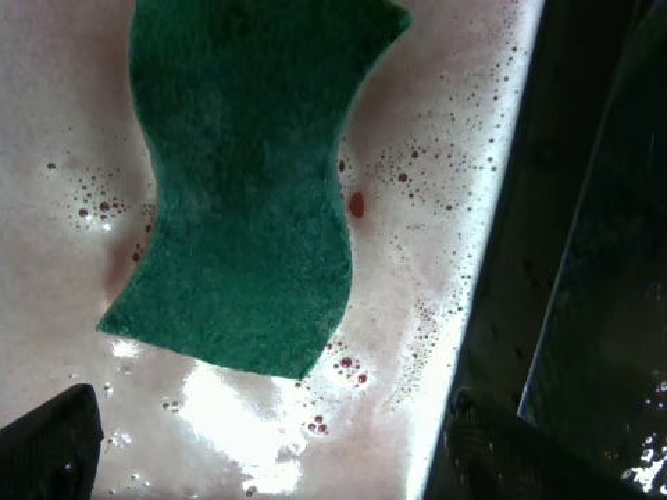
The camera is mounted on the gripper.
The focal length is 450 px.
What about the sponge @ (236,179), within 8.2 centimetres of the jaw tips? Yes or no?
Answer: yes
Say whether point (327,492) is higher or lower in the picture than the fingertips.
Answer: lower
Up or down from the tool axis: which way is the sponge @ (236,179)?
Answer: up
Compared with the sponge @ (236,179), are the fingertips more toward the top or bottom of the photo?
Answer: bottom
